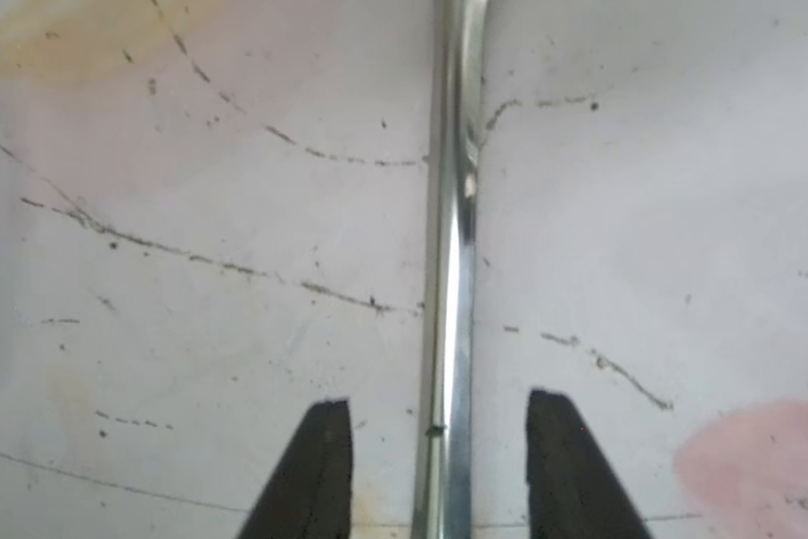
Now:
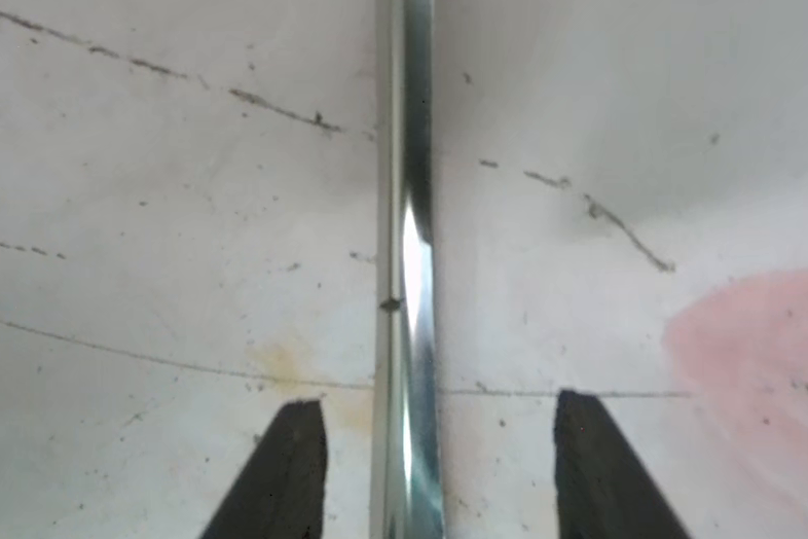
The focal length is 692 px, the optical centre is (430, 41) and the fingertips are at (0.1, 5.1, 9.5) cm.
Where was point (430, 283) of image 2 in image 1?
[465, 413]
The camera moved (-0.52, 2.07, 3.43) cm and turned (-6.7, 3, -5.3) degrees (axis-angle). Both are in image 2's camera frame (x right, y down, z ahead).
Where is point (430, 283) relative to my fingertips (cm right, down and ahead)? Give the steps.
In image 1: (465, 413)
Lens distortion: small, but non-square pixels can throw off triangulation
Depth ≈ 12.4 cm
Right of the camera ≈ 0.0 cm
Down from the camera ≈ 4.0 cm
From the fingertips = (right, down, depth) - fingertips = (0.0, 4.0, 12.4) - (0.1, 5.1, 9.5) = (-0.1, -1.1, 2.9) cm
Between the fingers? no
